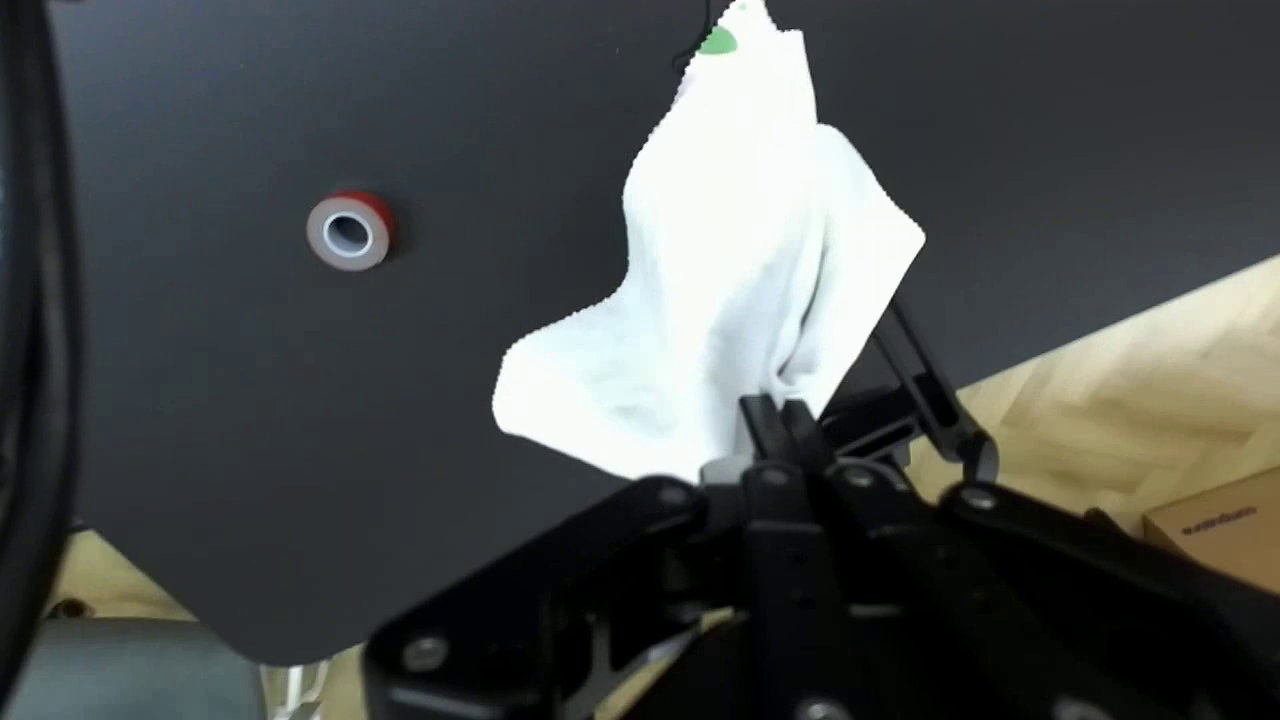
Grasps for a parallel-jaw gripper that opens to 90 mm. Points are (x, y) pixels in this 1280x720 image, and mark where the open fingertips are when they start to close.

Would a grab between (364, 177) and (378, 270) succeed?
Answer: Yes

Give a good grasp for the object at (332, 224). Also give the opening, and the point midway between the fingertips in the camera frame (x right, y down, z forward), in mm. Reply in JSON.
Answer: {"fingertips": [[305, 192], [401, 256]], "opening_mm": 73, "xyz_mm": [-200, -95, 507]}

